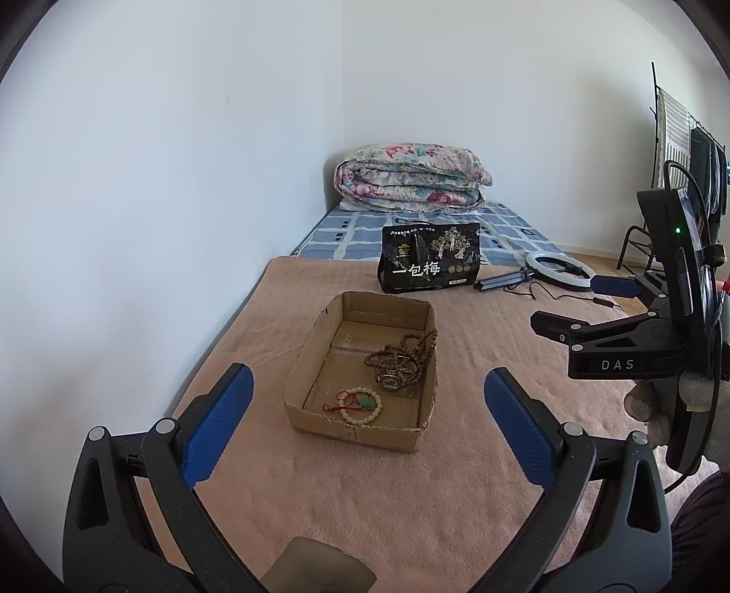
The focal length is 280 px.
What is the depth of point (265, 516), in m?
0.21
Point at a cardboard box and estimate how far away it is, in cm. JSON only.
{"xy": [356, 324], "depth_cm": 51.7}
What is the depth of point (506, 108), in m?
1.36
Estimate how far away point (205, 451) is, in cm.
6.9
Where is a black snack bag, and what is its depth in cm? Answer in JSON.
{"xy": [422, 256], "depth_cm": 60.7}
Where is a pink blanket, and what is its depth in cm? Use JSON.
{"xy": [429, 517], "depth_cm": 21.9}
